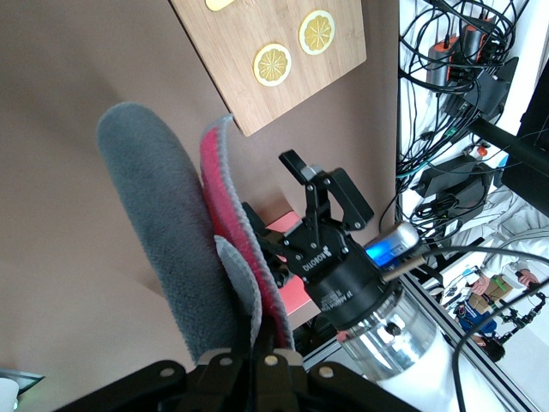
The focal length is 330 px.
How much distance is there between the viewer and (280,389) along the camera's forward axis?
9.5 centimetres

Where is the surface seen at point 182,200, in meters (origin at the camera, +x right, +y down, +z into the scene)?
(-0.048, -0.005, 0.168)

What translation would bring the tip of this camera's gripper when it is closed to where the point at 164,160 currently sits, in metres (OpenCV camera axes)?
(-0.049, -0.088, 0.010)

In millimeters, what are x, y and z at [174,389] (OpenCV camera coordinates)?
(-33, 58, 106)

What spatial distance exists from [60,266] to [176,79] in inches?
13.94

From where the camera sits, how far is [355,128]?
0.657 m

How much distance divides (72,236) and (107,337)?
1.036 feet

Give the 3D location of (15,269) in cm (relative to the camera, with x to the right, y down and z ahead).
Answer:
(-39.3, 9.0, 49.4)

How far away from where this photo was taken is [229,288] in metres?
0.160

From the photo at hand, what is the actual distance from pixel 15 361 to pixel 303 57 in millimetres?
746

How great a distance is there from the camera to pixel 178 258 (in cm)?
15.9

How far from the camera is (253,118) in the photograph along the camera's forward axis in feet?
1.681

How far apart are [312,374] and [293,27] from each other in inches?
17.80

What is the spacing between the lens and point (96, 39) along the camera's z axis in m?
0.360

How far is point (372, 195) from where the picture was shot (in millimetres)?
855

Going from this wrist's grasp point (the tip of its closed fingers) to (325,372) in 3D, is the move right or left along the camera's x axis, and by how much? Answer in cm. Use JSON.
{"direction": "right", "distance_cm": 2.6}

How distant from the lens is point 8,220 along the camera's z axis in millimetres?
441

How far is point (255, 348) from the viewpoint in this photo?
0.424 ft

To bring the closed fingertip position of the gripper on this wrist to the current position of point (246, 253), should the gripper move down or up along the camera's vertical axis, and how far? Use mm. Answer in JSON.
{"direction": "up", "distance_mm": 41}

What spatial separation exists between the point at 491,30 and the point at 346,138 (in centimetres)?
33.6

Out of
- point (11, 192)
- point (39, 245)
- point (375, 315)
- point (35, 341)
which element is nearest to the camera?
point (375, 315)

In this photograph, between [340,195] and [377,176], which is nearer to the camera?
[340,195]

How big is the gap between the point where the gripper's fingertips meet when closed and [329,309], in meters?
0.177

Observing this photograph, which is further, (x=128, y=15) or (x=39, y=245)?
(x=39, y=245)

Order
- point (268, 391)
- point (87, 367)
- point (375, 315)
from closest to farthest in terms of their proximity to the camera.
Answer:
1. point (268, 391)
2. point (375, 315)
3. point (87, 367)

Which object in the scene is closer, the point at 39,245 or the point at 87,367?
the point at 39,245

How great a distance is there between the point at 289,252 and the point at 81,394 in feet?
2.573
